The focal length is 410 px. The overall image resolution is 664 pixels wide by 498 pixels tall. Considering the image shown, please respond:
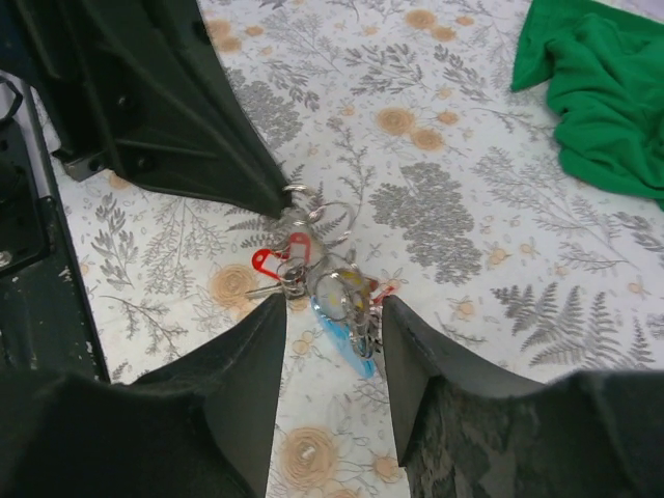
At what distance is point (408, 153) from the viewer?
1.318 feet

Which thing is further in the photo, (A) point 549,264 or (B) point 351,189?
(B) point 351,189

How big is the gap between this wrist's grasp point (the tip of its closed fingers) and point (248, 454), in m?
0.07

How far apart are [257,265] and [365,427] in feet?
0.51

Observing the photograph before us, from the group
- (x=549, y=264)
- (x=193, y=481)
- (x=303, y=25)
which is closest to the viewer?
(x=193, y=481)

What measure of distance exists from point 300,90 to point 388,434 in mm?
359

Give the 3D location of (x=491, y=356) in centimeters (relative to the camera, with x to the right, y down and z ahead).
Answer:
(11.7, 7.7, 30.4)

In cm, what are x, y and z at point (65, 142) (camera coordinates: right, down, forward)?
(-11.8, -4.8, 17.5)

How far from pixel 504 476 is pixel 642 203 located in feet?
1.35

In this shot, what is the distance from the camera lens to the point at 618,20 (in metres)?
0.44

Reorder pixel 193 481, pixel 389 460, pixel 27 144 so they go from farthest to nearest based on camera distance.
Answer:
pixel 27 144
pixel 389 460
pixel 193 481

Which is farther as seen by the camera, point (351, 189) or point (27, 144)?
point (27, 144)

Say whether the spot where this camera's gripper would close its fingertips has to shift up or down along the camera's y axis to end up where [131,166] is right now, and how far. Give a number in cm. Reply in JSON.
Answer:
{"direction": "up", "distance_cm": 5.9}

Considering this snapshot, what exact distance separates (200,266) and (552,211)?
12.42 inches

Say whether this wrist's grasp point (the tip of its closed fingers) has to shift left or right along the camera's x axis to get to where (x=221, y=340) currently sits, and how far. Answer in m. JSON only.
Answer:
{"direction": "left", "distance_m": 0.027}

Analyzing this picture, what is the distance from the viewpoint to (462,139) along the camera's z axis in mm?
407

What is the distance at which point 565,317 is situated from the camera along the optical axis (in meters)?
0.32

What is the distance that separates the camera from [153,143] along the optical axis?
0.18 metres

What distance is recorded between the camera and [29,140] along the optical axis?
42.9 cm

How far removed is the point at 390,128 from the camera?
41.8cm

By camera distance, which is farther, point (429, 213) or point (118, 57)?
point (429, 213)

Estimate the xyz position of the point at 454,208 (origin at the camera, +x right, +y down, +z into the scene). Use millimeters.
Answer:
(108, -41, 368)

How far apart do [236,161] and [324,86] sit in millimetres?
323

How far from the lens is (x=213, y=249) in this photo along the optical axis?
14.11 inches

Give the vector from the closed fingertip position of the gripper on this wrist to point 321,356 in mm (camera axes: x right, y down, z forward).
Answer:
(-10, 60, 160)

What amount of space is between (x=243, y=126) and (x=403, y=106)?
0.30m

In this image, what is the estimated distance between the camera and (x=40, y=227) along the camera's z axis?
1.205 ft
